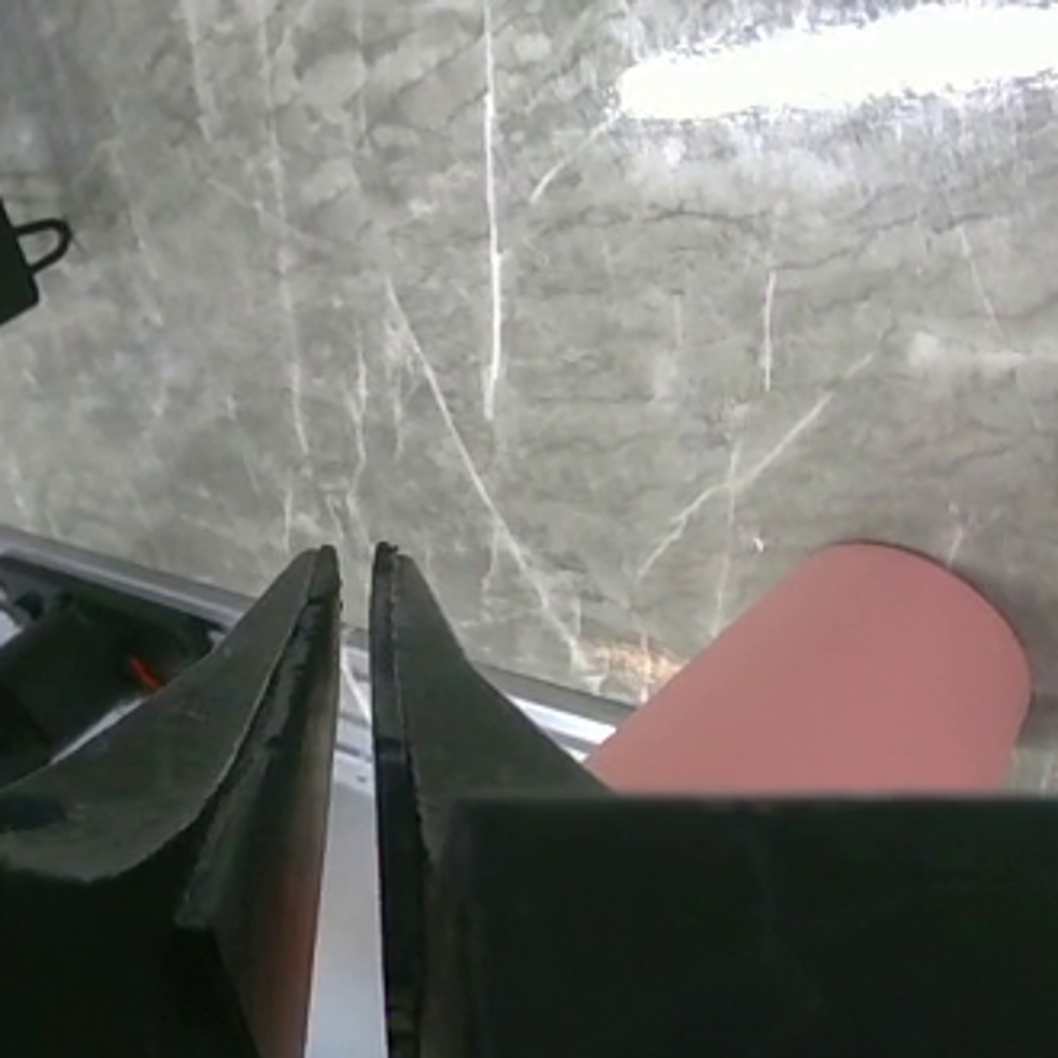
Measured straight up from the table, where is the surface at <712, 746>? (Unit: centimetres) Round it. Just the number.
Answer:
8
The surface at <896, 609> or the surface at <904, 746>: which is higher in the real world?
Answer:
surface at <904, 746>
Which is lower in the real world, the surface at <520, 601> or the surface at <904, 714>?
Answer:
surface at <520, 601>
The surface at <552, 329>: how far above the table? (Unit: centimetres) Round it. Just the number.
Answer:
0
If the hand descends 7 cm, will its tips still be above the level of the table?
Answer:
Yes
